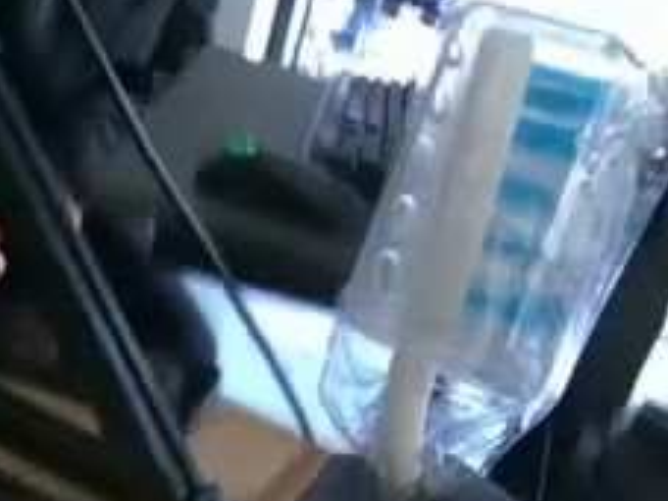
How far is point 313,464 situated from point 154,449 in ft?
0.604

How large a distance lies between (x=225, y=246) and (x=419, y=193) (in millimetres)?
578

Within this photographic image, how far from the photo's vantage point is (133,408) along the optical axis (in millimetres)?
359

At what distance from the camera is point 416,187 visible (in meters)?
0.102

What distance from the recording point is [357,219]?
705 mm

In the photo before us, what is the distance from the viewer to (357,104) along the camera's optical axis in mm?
955

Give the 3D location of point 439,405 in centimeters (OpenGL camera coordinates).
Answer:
(1.1, -1.6, -10.0)

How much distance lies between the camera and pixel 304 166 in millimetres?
714

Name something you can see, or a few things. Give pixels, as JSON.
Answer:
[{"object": "clear sachet", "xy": [510, 169]}]

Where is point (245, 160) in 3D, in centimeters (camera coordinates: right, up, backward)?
(-6.5, 6.5, -70.3)

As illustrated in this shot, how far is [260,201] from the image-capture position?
0.695 metres

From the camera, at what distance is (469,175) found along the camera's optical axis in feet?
0.327

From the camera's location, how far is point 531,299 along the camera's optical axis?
10.0cm
